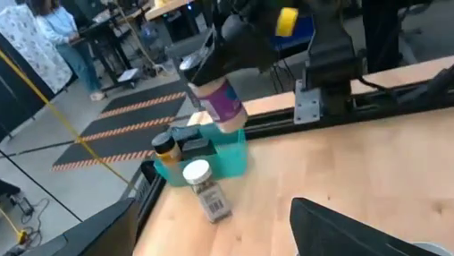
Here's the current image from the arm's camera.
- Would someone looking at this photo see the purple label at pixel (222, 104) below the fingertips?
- No.
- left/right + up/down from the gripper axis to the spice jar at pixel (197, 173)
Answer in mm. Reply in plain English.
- In the tool frame, pointing the fingers straight at the spice jar at pixel (197, 173) calls for a shift of 5 mm to the right and 114 mm down.
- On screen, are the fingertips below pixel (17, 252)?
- No.
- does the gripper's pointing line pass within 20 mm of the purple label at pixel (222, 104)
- no
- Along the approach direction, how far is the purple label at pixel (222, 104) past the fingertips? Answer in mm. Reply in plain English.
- Moving straight along its axis, the tool tip reaches the level of the purple label at pixel (222, 104) after 296 mm.
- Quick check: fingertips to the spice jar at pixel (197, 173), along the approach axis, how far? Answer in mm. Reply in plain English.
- The gripper's remaining advance to be level with the spice jar at pixel (197, 173) is 328 mm.
